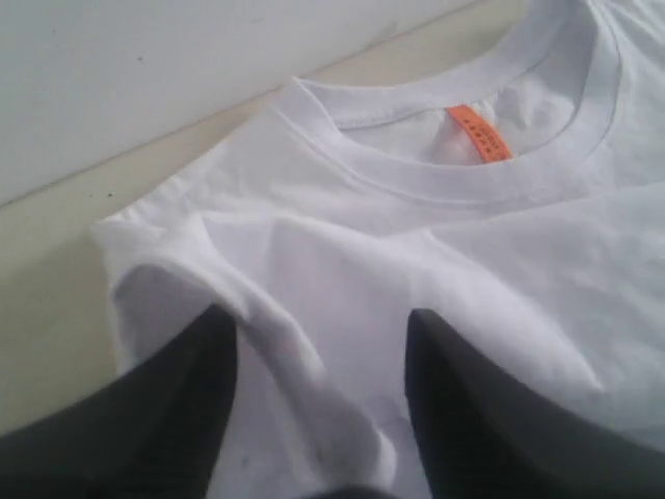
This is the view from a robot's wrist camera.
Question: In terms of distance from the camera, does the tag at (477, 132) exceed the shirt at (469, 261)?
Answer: Yep

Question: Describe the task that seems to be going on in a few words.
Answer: folding a garment

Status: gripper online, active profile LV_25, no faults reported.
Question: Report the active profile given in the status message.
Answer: LV_25

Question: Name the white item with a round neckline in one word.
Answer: shirt

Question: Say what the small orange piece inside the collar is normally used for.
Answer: showing size, brand or care information

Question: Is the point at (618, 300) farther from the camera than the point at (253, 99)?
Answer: Nope

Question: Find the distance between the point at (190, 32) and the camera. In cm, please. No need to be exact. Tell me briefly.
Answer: Approximately 21 cm.

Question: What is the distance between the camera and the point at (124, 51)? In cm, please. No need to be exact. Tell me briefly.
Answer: The point at (124, 51) sits about 20 cm away.

